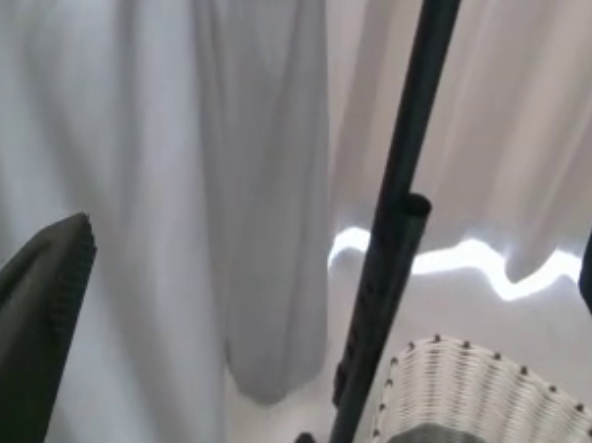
Q: How far back from the lens is pixel <529, 1>? Measure in cm. Answer in a sentence.
A: The depth is 105.9cm.
Q: How far back from the lens is pixel <470, 439>? Measure in cm. Answer in a sentence.
A: The depth is 85.6cm.
Q: How far back from the lens is pixel <588, 55>? Measure in cm. Answer in a sentence.
A: The depth is 112.3cm.
Q: How far back from the lens is pixel <493, 23>? Measure in cm. Answer in a sentence.
A: The depth is 108.0cm.
Q: How far back from the lens is pixel <497, 143>? Measure in cm. Answer in a sentence.
A: The depth is 127.1cm.
Q: How far back from the lens is pixel <523, 324>? Measure in cm. Answer in a sentence.
A: The depth is 142.0cm.
